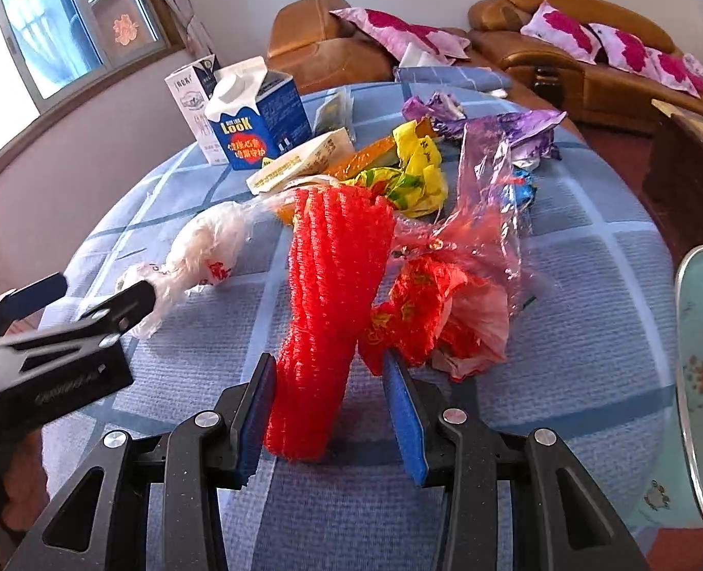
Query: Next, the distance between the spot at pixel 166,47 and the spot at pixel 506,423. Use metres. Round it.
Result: 2.53 metres.
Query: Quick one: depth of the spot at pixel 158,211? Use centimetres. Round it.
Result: 30 centimetres.
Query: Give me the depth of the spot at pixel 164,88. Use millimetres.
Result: 1477 millimetres.
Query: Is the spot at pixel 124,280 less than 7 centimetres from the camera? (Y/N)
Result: N.
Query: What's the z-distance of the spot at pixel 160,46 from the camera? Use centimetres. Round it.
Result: 143 centimetres.
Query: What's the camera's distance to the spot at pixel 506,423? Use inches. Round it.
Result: 4 inches.
